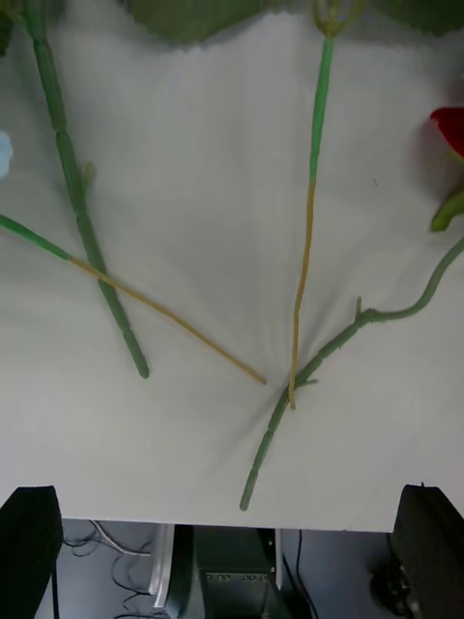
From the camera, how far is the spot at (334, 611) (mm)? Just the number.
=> 2287
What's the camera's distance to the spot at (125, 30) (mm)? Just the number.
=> 138
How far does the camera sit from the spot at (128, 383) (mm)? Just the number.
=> 228
